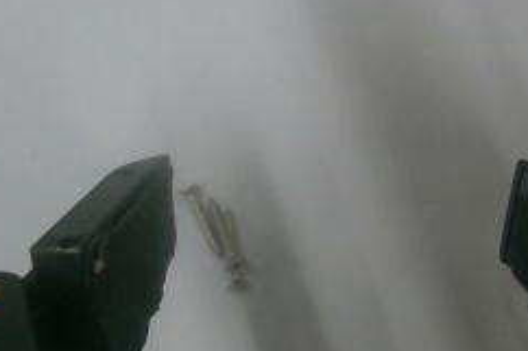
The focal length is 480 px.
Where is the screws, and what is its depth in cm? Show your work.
Location: (214, 232)
Opposite edges: (198, 184), (244, 273)
Apparent size = √((244 − 198)² + (273 − 184)²) = 100 px
True size ≈ 3.2 cm
Depth = focal length × true size ÷ apparent size = 480 × 3.2 ÷ 100 = 15.4 cm
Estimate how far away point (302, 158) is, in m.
0.16
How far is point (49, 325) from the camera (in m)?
0.07
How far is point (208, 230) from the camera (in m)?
0.15
